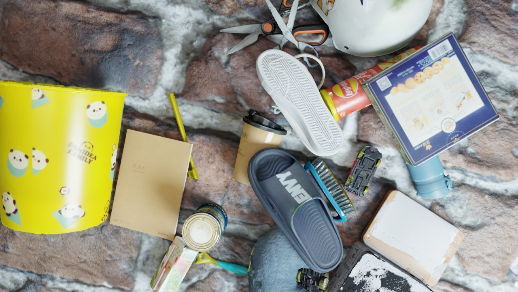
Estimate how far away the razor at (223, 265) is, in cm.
78.6
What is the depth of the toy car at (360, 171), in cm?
76.6
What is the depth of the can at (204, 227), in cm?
74.4
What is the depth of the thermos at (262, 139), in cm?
75.1
